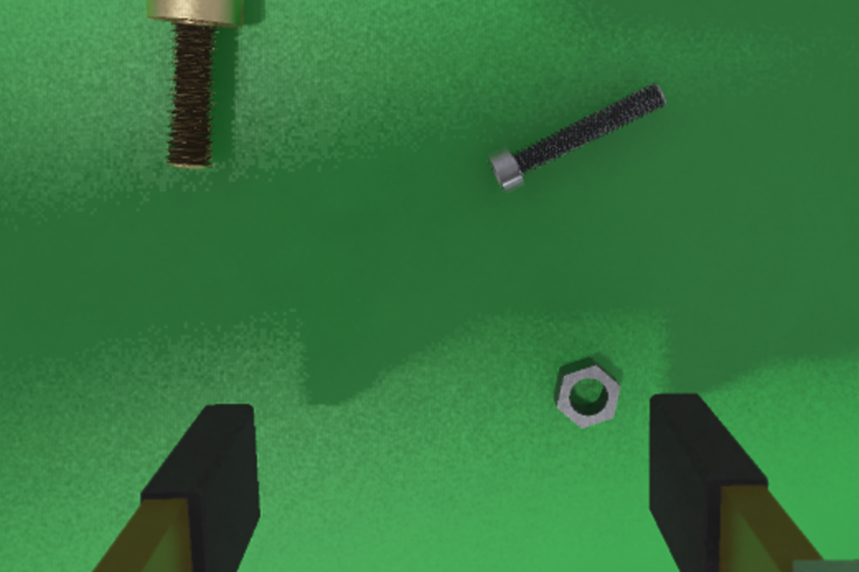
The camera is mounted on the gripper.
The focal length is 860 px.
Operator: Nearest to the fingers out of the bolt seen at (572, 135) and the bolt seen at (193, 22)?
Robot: The bolt seen at (572, 135)
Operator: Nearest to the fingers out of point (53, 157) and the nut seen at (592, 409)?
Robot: The nut seen at (592, 409)
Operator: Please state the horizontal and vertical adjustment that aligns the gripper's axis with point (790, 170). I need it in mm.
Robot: Right by 75 millimetres and up by 47 millimetres
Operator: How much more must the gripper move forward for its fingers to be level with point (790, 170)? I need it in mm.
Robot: 44 millimetres
